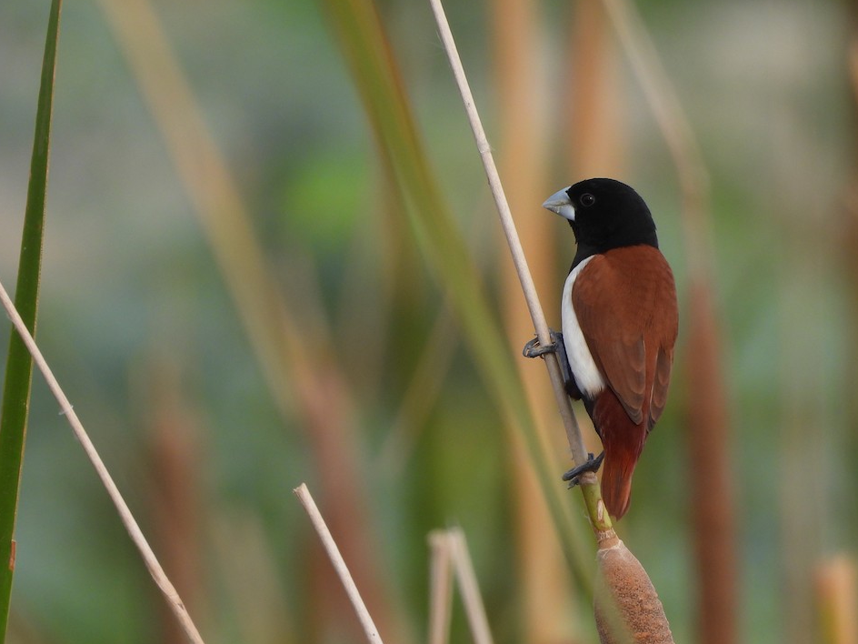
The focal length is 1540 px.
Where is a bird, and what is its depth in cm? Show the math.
Position in the image: (615, 325)
Edge pixels: (609, 181), (623, 515)
Size in the image = √((623 - 609)² + (515 - 181)²) = 334 px
Real size ≈ 11.4 cm
Depth = focal length × real size / size in the image = 1540 × 11.4 / 334 = 52.6 cm
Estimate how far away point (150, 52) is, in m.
0.67
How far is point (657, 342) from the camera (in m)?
0.52
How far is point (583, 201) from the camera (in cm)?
60.8
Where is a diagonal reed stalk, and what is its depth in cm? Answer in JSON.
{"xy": [366, 625], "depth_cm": 42.6}
